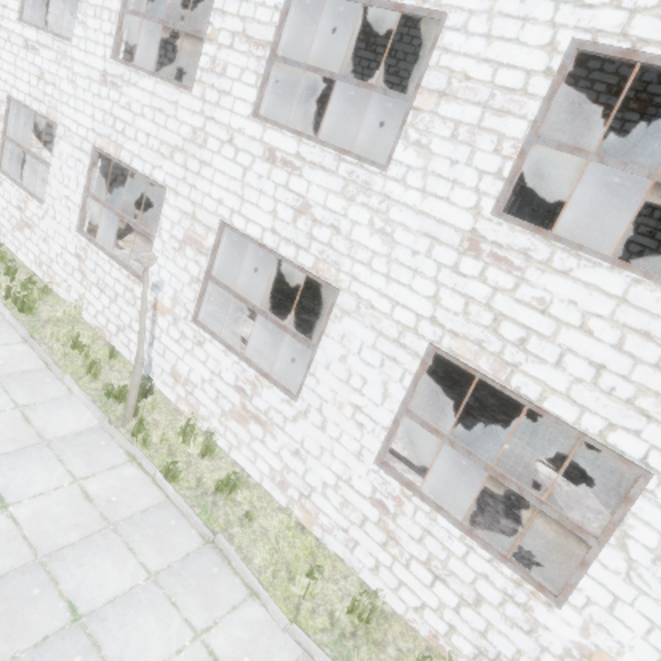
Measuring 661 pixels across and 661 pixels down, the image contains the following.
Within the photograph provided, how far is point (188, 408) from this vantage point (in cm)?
1021

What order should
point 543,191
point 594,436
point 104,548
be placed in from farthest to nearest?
point 543,191
point 104,548
point 594,436

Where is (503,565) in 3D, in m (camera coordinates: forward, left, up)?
(6.91, -2.23, -3.02)

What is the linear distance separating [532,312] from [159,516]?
6.07 meters

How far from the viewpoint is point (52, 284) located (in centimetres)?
1278

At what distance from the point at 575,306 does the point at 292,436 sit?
16.0 feet

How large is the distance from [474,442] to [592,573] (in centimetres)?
648

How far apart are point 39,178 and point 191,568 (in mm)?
13888

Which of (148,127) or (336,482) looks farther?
(148,127)

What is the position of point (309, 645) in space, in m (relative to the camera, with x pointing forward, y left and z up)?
(6.80, 0.28, -4.00)

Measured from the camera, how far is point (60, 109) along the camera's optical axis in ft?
38.6

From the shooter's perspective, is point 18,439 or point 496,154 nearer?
point 496,154

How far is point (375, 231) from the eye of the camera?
737cm

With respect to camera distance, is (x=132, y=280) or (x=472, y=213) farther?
(x=132, y=280)

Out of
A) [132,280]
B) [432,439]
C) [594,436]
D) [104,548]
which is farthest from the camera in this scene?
[432,439]

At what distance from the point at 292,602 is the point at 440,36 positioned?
26.0ft

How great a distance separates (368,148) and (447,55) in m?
11.5

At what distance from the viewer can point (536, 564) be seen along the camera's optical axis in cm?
949

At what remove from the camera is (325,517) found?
27.9 ft

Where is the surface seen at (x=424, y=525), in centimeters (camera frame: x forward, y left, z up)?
(749, -132, -274)

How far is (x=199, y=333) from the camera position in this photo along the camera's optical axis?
978 cm

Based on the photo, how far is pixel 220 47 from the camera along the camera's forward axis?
866 centimetres

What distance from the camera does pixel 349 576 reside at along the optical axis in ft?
26.9
